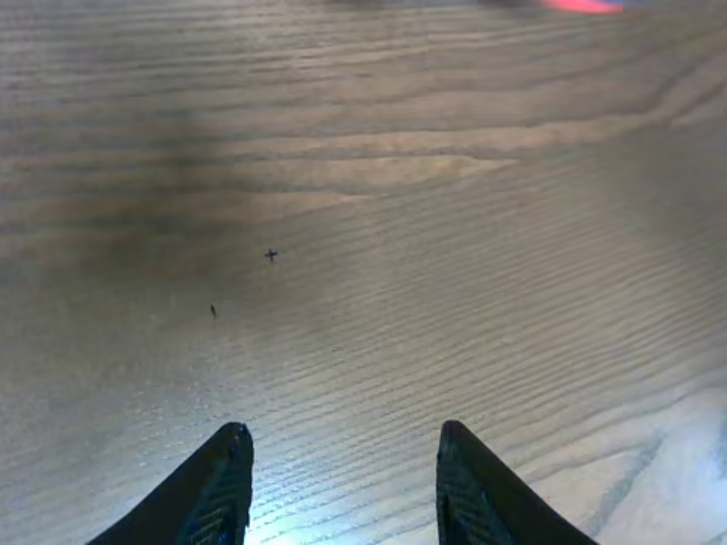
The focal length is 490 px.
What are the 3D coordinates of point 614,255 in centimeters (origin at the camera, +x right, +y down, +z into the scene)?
(15.5, -1.1, 31.4)

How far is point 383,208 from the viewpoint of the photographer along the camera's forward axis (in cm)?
26.5

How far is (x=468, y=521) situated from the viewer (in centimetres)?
7.5

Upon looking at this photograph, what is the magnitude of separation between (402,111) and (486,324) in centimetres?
12.9

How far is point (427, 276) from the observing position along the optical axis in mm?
266

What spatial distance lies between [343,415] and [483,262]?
0.380 ft

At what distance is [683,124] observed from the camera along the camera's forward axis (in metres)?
0.363

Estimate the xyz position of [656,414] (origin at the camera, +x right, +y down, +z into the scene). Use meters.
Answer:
(0.173, 0.084, 0.299)

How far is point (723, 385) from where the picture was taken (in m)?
0.322

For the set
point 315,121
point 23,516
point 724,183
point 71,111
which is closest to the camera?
point 23,516

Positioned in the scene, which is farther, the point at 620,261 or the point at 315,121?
the point at 620,261

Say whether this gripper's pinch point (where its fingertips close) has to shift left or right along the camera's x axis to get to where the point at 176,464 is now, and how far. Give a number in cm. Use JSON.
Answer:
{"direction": "left", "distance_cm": 7.4}

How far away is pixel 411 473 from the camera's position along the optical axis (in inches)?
9.45

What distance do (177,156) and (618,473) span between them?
291 millimetres

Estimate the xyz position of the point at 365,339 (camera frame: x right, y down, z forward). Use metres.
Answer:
(0.001, 0.034, 0.246)

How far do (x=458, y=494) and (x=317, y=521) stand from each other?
0.165 metres

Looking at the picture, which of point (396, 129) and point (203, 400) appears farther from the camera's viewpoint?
point (396, 129)

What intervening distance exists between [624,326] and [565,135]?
0.125 m

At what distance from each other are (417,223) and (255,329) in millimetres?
105

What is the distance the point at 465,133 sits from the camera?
29.4 centimetres

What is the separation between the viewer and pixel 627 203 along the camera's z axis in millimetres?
327

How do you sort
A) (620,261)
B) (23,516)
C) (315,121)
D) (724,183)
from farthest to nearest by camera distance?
(724,183) → (620,261) → (315,121) → (23,516)

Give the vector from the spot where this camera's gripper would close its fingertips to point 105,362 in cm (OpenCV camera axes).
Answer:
(-10.4, 0.5, 10.9)

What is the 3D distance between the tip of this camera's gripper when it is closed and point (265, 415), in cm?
13.7

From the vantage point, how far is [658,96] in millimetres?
360

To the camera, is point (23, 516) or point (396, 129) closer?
point (23, 516)

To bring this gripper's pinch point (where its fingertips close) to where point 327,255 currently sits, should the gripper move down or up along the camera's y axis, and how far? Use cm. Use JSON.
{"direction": "up", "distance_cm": 4.3}
